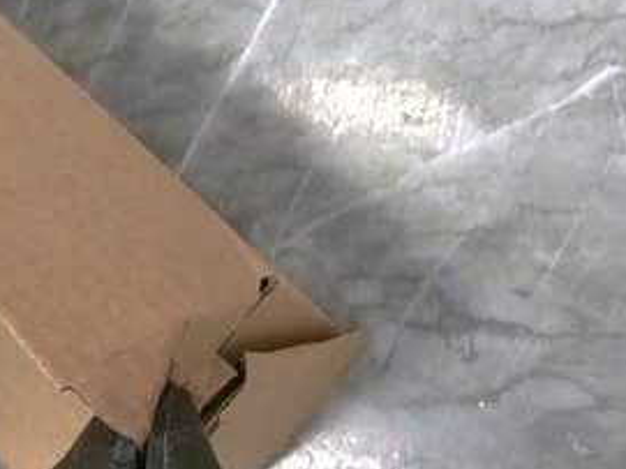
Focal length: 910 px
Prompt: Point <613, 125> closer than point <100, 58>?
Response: Yes.

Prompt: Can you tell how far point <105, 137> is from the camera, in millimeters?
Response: 166

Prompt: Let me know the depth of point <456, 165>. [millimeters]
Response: 231

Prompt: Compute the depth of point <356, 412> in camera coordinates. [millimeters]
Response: 238

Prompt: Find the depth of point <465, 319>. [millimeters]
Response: 230

